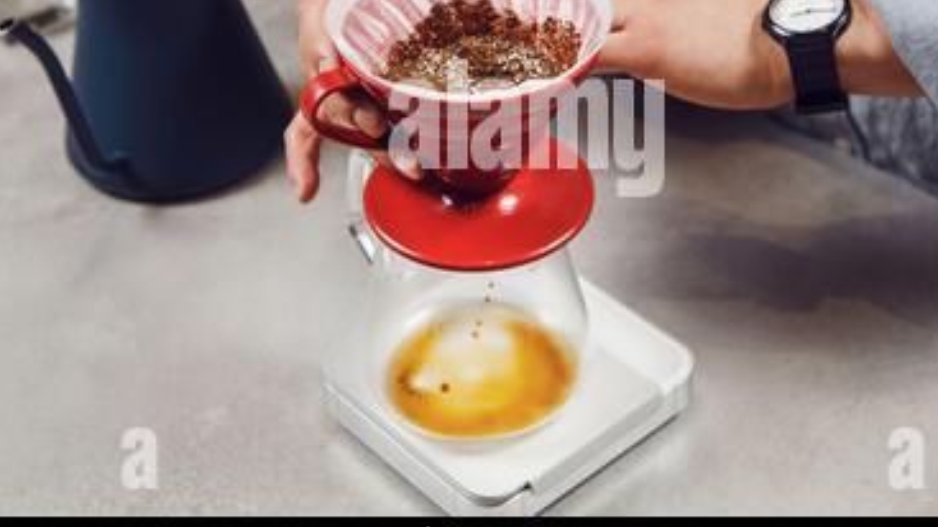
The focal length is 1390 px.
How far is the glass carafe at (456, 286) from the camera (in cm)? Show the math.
Endpoints: (520, 171), (520, 436)
Real size ≈ 18.8 cm
Size in pixels = 436 - 171 = 265 px
Depth = focal length * real size / size in pixels = 1390 * 18.8 / 265 = 98.6 cm
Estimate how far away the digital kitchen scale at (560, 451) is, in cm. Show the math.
Endpoints: (370, 449), (689, 350)
Real size ≈ 22.8 cm
Size in pixels = sqrt((689 - 370)^2 + (449 - 350)^2) = 334 px
Depth = focal length * real size / size in pixels = 1390 * 22.8 / 334 = 94.9 cm
